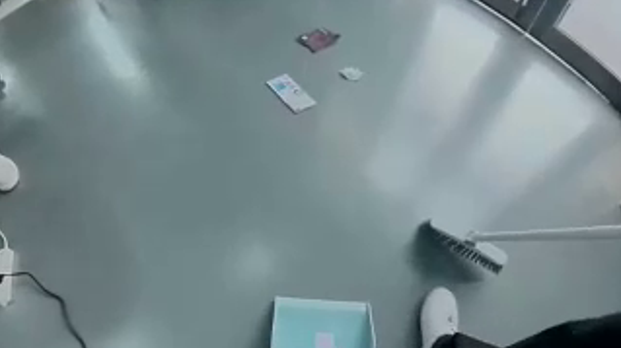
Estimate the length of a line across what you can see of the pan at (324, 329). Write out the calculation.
True span ~ 26.6 cm
Edge pixels: (271, 329), (374, 329)
Span in the image = 374 - 271 = 103 px
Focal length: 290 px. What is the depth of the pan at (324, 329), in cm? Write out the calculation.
Distance = focal length * true span / span in the image = 290 * 26.6 / 103 = 74.9 cm
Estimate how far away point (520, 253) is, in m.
0.874
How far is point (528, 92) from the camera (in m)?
1.266
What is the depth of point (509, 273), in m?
0.843
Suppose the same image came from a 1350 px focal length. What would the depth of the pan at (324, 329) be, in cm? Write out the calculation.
Distance = focal length * true span / span in the image = 1350 * 26.6 / 103 = 348.6 cm
